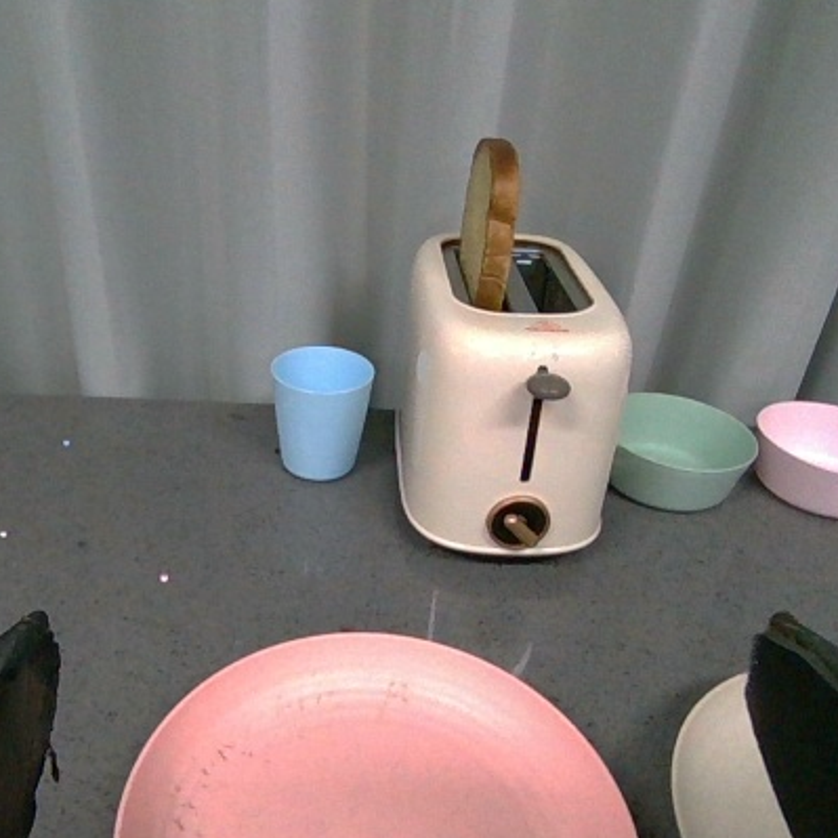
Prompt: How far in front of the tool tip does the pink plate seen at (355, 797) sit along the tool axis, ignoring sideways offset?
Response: 19.2 cm

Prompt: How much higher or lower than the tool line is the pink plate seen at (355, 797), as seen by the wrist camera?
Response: down by 26.9 cm

